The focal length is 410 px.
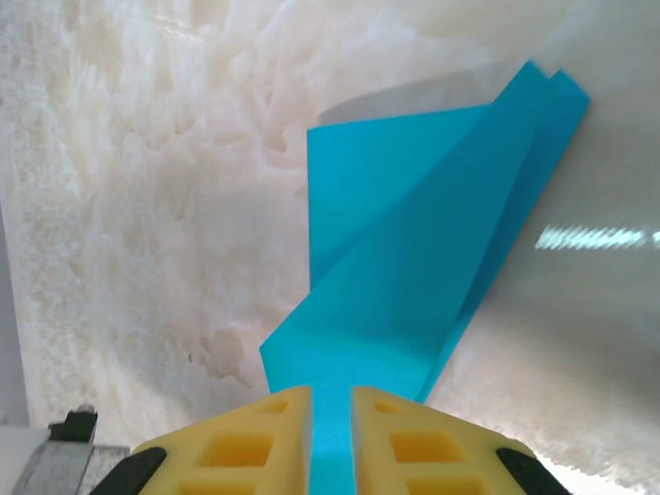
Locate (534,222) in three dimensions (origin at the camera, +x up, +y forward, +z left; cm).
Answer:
(0.8, 10.3, -5.2)

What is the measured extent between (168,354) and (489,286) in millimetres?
200

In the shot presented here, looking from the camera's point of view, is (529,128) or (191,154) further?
(191,154)

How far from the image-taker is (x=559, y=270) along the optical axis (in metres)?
0.10

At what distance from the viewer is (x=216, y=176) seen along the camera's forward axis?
18.9 centimetres

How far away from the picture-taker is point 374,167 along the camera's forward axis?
0.420 ft

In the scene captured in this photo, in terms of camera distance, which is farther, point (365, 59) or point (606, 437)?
point (365, 59)

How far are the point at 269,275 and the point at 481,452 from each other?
12.2 cm

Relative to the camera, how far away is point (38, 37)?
338 mm

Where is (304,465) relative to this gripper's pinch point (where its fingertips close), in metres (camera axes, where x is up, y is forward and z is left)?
(-0.003, -0.020, 0.005)

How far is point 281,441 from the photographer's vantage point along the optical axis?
6.6cm

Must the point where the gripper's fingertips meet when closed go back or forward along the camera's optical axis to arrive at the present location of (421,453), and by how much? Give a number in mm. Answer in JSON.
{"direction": "back", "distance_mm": 22}

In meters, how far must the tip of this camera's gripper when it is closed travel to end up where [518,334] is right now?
0.05

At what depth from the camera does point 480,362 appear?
0.380 feet

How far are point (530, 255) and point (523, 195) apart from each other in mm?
16

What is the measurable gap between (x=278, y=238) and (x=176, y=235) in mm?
83

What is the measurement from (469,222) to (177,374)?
7.84 inches

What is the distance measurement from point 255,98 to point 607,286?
139 mm

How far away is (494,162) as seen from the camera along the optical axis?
100mm

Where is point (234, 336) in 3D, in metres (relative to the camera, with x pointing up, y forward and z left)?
(-0.041, 0.194, 0.046)

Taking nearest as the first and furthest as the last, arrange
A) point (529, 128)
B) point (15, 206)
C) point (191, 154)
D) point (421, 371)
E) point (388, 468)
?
point (388, 468), point (529, 128), point (421, 371), point (191, 154), point (15, 206)

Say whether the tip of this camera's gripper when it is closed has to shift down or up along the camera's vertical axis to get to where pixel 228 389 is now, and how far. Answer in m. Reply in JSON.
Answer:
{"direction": "down", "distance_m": 0.034}

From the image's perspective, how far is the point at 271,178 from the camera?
0.16m

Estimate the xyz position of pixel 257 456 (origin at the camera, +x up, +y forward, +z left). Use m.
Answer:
(-0.036, 0.071, 0.013)

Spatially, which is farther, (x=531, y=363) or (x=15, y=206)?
(x=15, y=206)

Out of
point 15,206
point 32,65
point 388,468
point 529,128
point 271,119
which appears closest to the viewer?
point 388,468

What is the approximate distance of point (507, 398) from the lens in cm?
11.1
